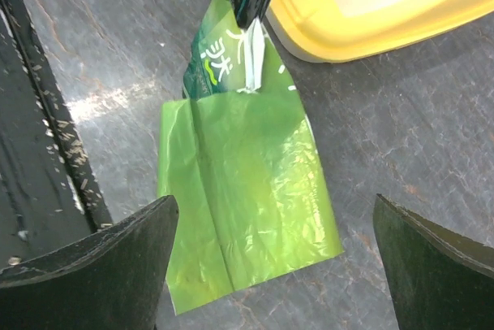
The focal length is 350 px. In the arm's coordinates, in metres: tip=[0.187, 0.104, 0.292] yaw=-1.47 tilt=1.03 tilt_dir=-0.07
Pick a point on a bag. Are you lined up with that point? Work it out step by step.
Bag: pixel (241, 174)
Where the gripper would land if it went straight down: (241, 205)
Offset right in the image ≈ 0.000 m
Offset up in the image ≈ 0.020 m
Image right, in the arm's axes = (cos(yaw), sin(yaw)) = (cos(-1.47), sin(-1.47)) = (0.101, -0.995)
Image up, in the arm's axes = (-sin(yaw), cos(yaw)) = (0.995, 0.101)
Move = offset right × image right + offset up × image up = 0.000 × (0.101, -0.995) + 0.020 × (0.995, 0.101) = (0.020, 0.002) m
New position = tip + move = (0.187, 0.104) + (0.020, 0.002) = (0.207, 0.106) m
Distance to move = √(0.020² + 0.002²) = 0.02010 m
Lined up (within 0.02 m)? 0.02010 ≥ 0.02, so no
